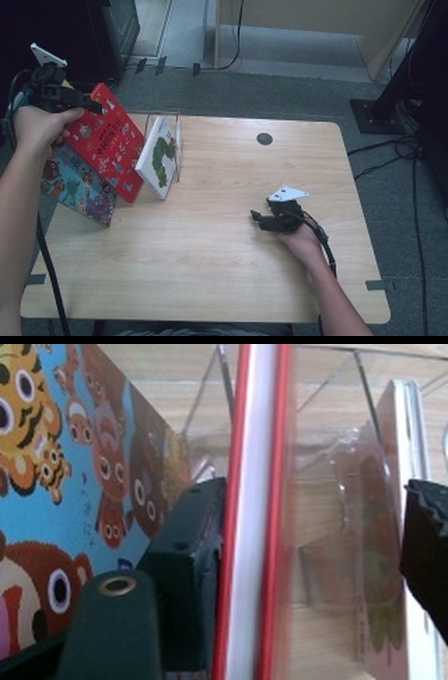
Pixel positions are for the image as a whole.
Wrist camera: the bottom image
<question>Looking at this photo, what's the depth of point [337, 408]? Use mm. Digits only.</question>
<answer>291</answer>
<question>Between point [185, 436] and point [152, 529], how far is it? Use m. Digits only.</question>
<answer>0.114</answer>
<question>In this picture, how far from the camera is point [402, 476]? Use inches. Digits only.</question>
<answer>8.9</answer>
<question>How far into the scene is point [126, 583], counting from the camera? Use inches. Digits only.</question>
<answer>3.0</answer>
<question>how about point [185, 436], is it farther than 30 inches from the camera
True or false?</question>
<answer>False</answer>
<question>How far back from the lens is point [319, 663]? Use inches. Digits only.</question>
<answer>12.8</answer>
